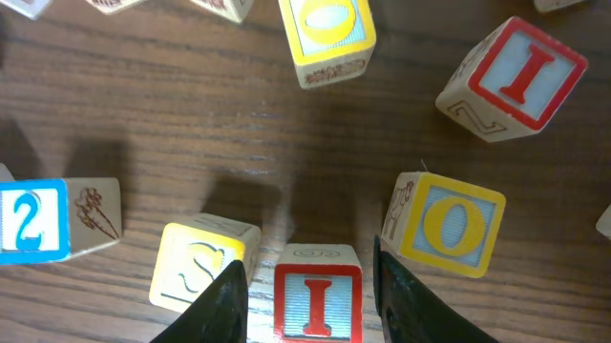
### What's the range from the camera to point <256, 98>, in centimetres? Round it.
Its depth is about 14 centimetres.

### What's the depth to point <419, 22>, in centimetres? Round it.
14 centimetres, roughly.

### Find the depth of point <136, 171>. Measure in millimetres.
I'd say 141 millimetres.

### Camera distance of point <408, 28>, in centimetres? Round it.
14 centimetres from the camera.

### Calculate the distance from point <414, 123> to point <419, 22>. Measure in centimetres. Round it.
Around 4 centimetres.

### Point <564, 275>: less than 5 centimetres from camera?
No.

